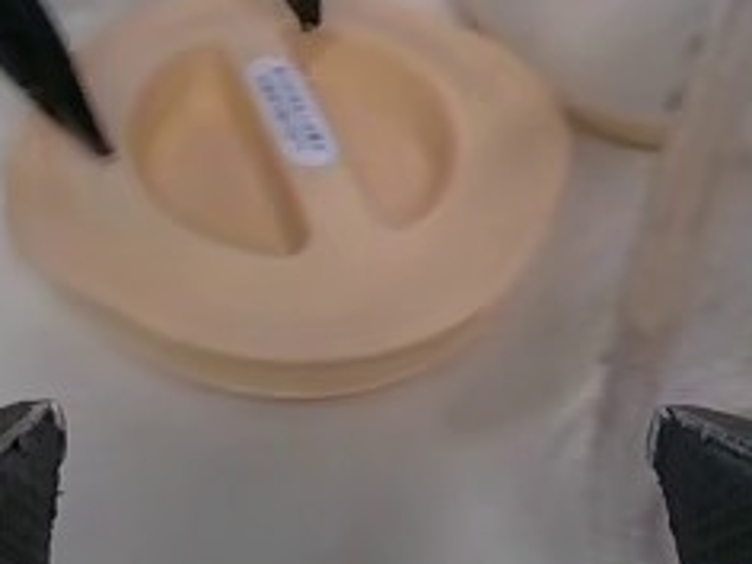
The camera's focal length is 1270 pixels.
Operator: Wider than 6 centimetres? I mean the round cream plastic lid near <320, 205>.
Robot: yes
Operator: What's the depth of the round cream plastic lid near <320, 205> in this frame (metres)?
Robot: 0.294
